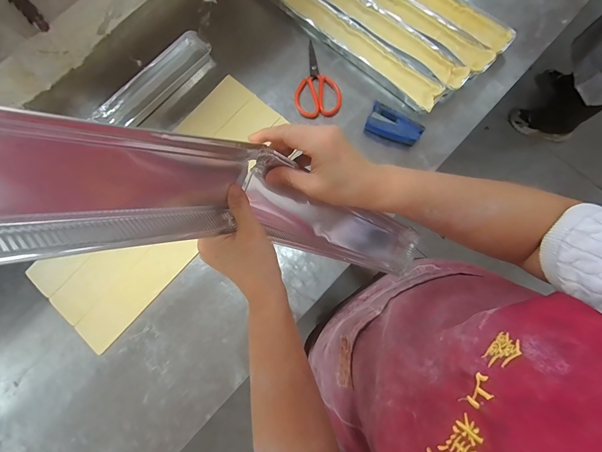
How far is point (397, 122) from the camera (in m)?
0.610
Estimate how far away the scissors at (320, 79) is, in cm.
67.4
